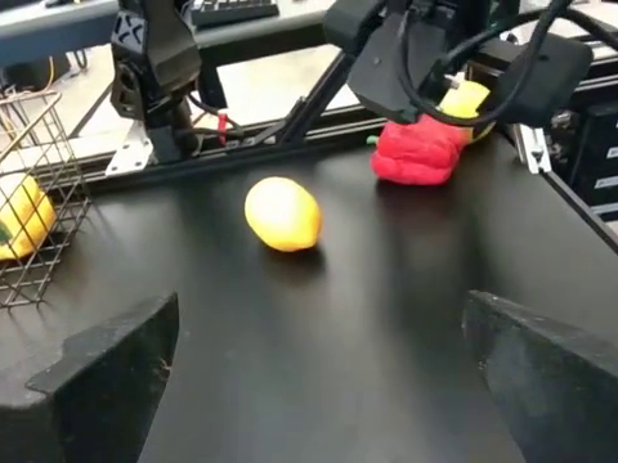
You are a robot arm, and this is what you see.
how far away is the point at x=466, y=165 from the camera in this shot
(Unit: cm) Its depth is about 41.8 cm.
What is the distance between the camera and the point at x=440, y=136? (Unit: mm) The camera is 378 mm from the point at x=440, y=136.
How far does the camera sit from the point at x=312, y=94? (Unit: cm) It's about 45.5 cm away.
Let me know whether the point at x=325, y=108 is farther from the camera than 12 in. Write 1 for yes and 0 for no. 1
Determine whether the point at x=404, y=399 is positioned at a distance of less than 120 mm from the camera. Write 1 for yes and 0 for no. 0
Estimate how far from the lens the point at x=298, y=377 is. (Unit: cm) I'd say 26.6 cm.
